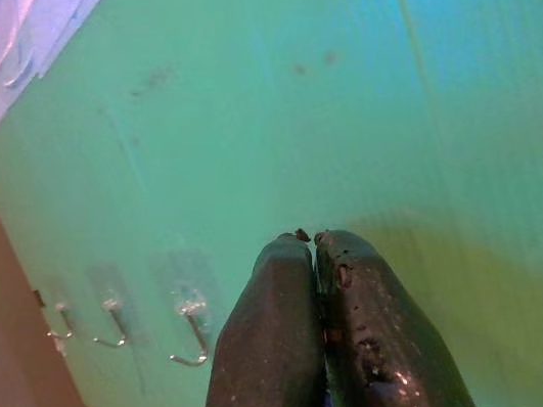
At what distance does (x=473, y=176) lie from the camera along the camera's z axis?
0.09m

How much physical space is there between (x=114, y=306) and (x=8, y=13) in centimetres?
17.9

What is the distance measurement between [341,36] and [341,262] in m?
0.06

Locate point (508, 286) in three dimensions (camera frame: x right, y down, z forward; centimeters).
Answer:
(5.4, 1.9, 9.2)

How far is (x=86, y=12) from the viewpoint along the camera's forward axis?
0.18 m

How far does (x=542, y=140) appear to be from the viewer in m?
0.08

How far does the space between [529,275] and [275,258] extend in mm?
56

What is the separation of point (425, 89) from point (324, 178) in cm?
3.7

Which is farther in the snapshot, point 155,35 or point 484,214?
point 155,35

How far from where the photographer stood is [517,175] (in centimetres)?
8.4

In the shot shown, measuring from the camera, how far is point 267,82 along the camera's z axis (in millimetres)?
120

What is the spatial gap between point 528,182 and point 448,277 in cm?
3.0

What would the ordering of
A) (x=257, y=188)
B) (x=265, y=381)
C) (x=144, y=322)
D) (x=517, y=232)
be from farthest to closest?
(x=144, y=322) > (x=257, y=188) > (x=517, y=232) > (x=265, y=381)

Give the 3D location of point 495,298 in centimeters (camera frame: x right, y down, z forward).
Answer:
(5.2, 2.2, 9.5)

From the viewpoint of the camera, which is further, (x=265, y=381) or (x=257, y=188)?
(x=257, y=188)

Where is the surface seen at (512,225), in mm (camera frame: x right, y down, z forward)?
(52, 5, 87)

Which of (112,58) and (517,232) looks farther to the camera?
(112,58)

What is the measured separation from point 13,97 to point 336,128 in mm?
250

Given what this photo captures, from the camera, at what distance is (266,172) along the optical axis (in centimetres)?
13.0

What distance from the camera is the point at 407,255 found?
0.346ft

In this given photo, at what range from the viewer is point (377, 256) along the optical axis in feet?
0.26

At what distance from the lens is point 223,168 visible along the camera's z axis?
14.4cm

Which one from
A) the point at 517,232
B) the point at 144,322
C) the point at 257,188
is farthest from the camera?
the point at 144,322
